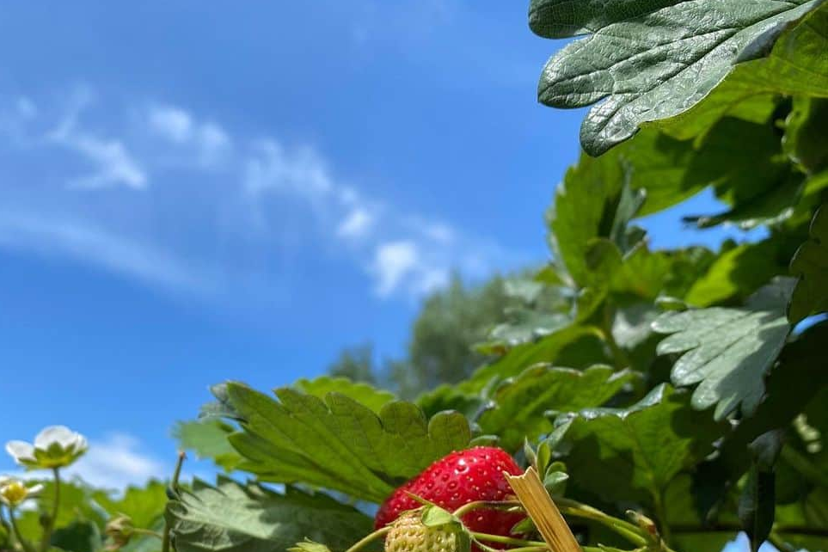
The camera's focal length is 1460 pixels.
> Give me the range from the camera to the strawberry leaf near (337, 438).
Approx. 14.8 in
> What's the range from the camera to the dry straw piece near (554, 530)?
Approx. 11.9 in
